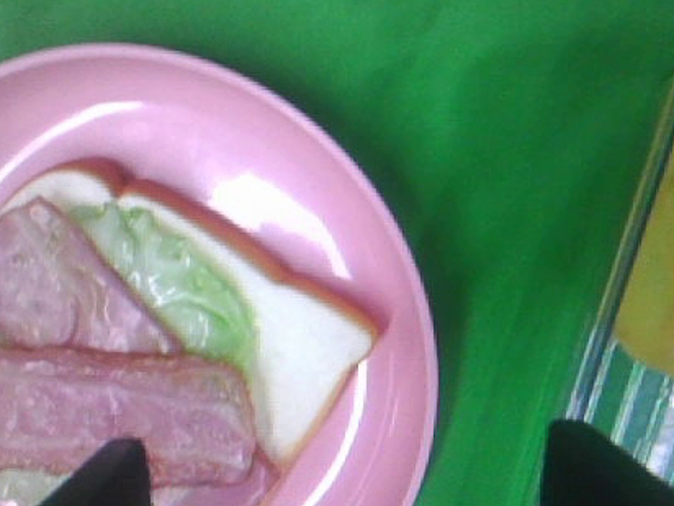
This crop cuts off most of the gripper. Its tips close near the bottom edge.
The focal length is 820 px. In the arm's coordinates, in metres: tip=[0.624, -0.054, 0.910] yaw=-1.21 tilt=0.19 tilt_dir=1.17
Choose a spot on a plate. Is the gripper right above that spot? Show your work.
Plate: at (177, 118)
Where the gripper would land: (384, 265)
Offset right in the image ≈ -0.074 m
Offset up in the image ≈ 0.046 m
Image right, in the arm's axes = (cos(yaw), sin(yaw)) = (cos(-1.21), sin(-1.21)) = (0.353, -0.936)
Image up, in the arm's axes = (-sin(yaw), cos(yaw)) = (0.936, 0.353)
Move = offset right * image right + offset up * image up = -0.074 * (0.353, -0.936) + 0.046 * (0.936, 0.353) = (0.017, 0.086) m
Target = tip + move = (0.624, -0.054) + (0.017, 0.086) = (0.641, 0.032) m
Length of the move = sqrt(0.017^2 + 0.086^2) = 0.088 m
Lined up (within 0.02 m)? 0.088 >= 0.02, so no
